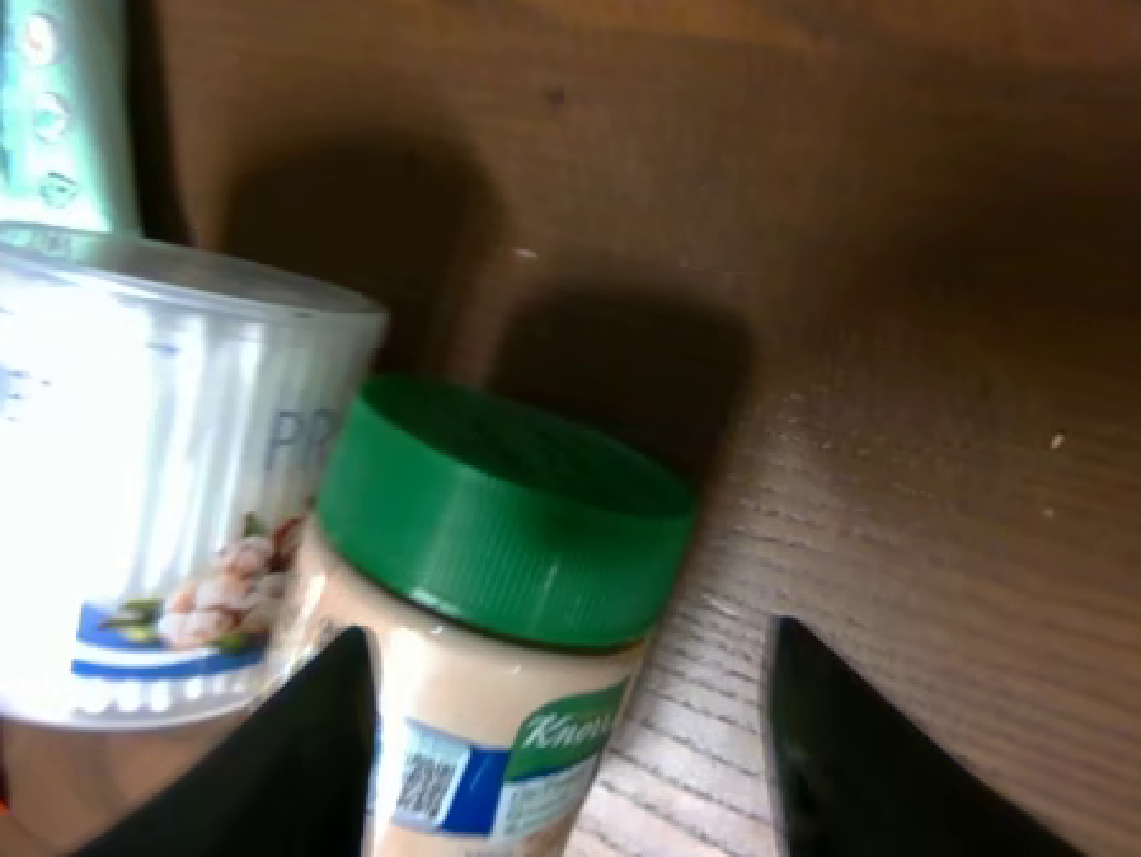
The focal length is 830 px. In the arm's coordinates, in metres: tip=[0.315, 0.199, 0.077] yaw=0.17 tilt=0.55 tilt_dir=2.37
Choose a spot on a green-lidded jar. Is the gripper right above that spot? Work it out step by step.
Green-lidded jar: pixel (494, 548)
Where the gripper would land: (641, 617)
Offset right in the image ~ -0.018 m
Offset up in the image ~ 0.013 m
Image right, in the arm's axes = (cos(yaw), sin(yaw)) = (cos(0.17), sin(0.17)) = (0.986, 0.169)
Image up, in the arm's axes = (-sin(yaw), cos(yaw)) = (-0.169, 0.986)
Move = offset right * image right + offset up * image up = -0.018 * (0.986, 0.169) + 0.013 * (-0.169, 0.986) = (-0.020, 0.010) m
Target = tip + move = (0.315, 0.199) + (-0.020, 0.010) = (0.295, 0.209) m
Distance to move = sqrt((-0.020)**2 + 0.010**2) = 0.022 m
Lined up (within 0.02 m)? 0.022 >= 0.02, so no
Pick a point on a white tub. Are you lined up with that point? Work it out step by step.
White tub: pixel (161, 362)
Where the gripper would land: (641, 617)
Offset right in the image ~ -0.076 m
Offset up in the image ~ 0.040 m
Image right, in the arm's axes = (cos(yaw), sin(yaw)) = (cos(0.17), sin(0.17)) = (0.986, 0.169)
Image up, in the arm's axes = (-sin(yaw), cos(yaw)) = (-0.169, 0.986)
Move = offset right * image right + offset up * image up = -0.076 * (0.986, 0.169) + 0.040 * (-0.169, 0.986) = (-0.082, 0.027) m
Target = tip + move = (0.315, 0.199) + (-0.082, 0.027) = (0.233, 0.226) m
Distance to move = sqrt((-0.082)**2 + 0.027**2) = 0.086 m
Lined up (within 0.02 m)? 0.086 >= 0.02, so no
